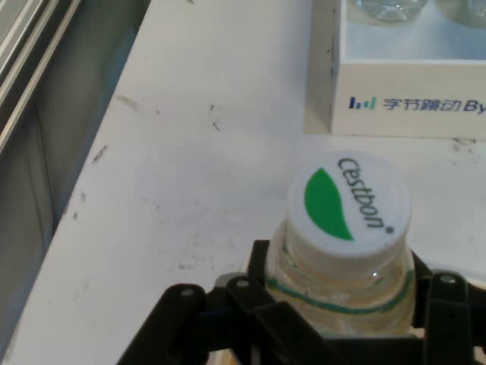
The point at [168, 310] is 18.8 cm above the table.
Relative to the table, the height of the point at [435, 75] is 6.9 cm.
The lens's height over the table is 30.9 cm.
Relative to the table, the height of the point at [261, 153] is 0.0 cm.
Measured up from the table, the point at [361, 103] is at 3.9 cm.
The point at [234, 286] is 17.7 cm above the table.
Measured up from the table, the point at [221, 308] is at 17.8 cm.
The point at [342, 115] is 2.5 cm above the table.
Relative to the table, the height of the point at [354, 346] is 19.5 cm.
